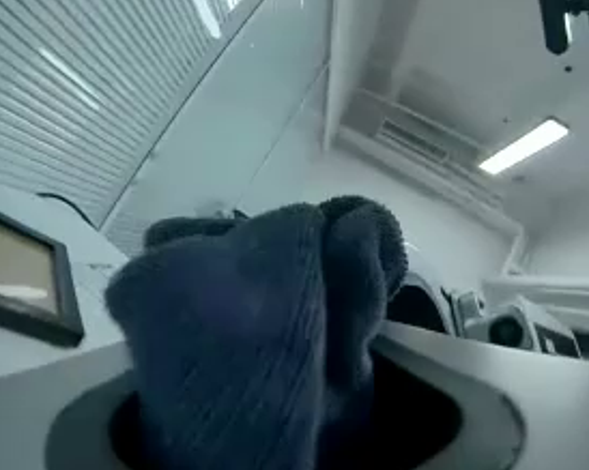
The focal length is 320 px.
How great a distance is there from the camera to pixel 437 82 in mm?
2603

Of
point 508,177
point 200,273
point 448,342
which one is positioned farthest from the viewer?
point 508,177

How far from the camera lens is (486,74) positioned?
2.212 meters

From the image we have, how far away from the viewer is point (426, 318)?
155 mm

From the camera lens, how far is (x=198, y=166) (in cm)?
119.4

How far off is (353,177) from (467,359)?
342.5cm

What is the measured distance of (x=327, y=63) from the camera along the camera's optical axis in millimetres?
1823

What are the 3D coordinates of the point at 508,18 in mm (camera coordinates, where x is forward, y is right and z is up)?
(1650, 1492, 1370)

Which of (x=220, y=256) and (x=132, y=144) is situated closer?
(x=220, y=256)

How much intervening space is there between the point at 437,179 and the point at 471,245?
0.801 meters

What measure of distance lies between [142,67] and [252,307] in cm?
80.6

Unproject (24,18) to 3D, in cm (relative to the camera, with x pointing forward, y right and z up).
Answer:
(34.8, -44.5, 32.8)

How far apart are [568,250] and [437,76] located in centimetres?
199.8

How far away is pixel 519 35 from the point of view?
1.728 m

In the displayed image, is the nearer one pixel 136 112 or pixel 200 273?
pixel 200 273

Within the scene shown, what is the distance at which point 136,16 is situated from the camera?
54.1 cm

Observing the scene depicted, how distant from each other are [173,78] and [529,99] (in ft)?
9.082

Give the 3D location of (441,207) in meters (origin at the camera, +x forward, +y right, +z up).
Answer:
(3.338, 1.571, 0.252)

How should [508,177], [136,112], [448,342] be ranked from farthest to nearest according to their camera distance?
[508,177] > [136,112] > [448,342]

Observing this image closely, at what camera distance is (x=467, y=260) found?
3238mm

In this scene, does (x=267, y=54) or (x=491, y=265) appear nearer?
(x=267, y=54)

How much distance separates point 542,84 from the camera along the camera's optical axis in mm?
1990

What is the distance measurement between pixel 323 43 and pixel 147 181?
1.274 m
